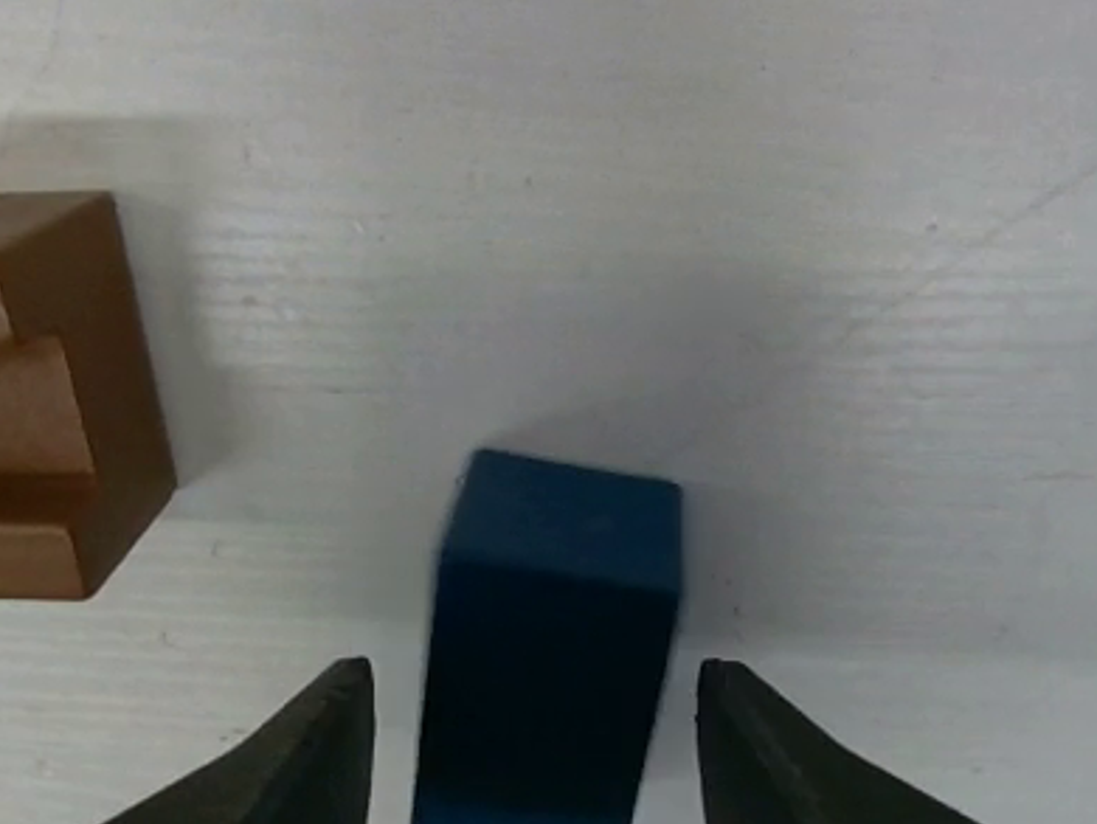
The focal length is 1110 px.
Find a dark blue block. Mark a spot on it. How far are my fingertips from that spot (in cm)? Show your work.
Where the fingertips would meet: pixel (543, 660), depth ~ 14.9 cm
Dark blue block: pixel (561, 563), depth ~ 12.5 cm
Ahead = object depth - fingertip depth = 12.5 - 14.9 = -2.4 cm
Right of the fingertips ~ 0.2 cm
Down from the fingertips ~ -1.4 cm
Straight-line distance = sqrt(ahead**2 + right**2 + down**2) = sqrt((-2.4)**2 + 0.2**2 + (-1.4)**2) = 2.8 cm
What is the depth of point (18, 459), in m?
0.135
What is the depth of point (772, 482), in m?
0.148
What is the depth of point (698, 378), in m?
0.142
